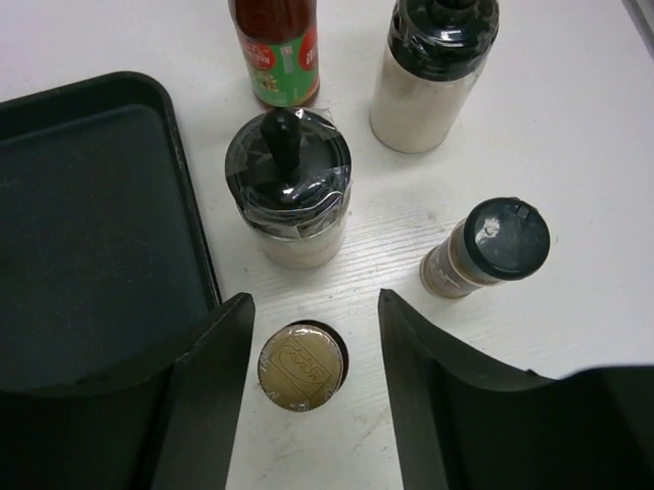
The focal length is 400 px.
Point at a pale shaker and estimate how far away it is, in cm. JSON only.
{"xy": [288, 188], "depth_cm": 18.4}
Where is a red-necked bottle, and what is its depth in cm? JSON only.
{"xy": [274, 52], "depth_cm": 24.8}
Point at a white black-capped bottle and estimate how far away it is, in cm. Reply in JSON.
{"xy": [434, 71], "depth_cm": 22.1}
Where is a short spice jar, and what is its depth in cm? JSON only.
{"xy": [489, 248], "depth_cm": 18.7}
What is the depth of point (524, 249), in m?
0.186
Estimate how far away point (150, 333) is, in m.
0.281
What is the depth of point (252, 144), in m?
0.190
